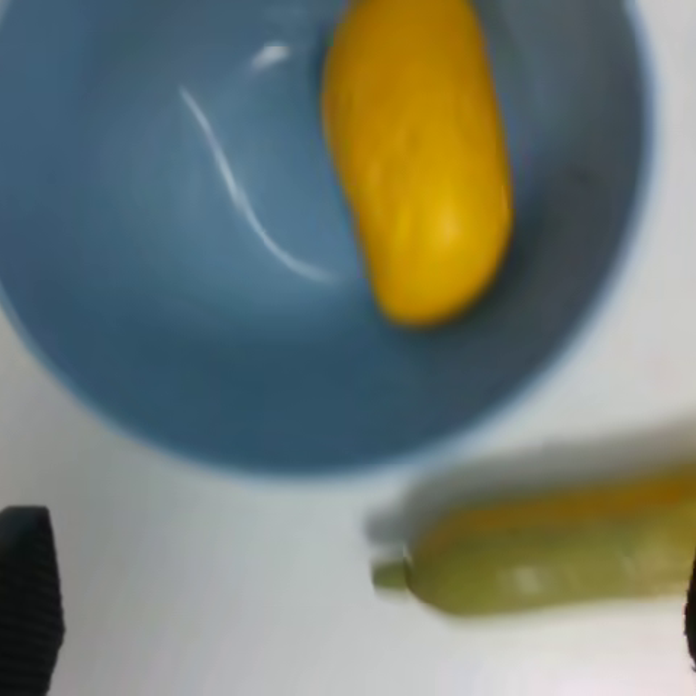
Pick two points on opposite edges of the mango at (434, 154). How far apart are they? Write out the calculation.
Real span ≈ 5.6 cm
Opposite edges: (338, 174), (504, 140)
Apparent span = sqrt((504 - 338)^2 + (174 - 140)^2) = 169 px
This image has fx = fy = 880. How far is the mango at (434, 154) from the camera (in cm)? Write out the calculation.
Depth = focal length * real span / apparent span = 880 * 5.6 / 169 = 29.2 cm
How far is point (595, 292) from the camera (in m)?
0.241
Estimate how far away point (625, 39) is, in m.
0.234
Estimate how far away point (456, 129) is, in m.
0.277
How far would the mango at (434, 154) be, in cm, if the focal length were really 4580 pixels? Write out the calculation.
Depth = focal length * real span / apparent span = 4580 * 5.6 / 169 = 151.8 cm
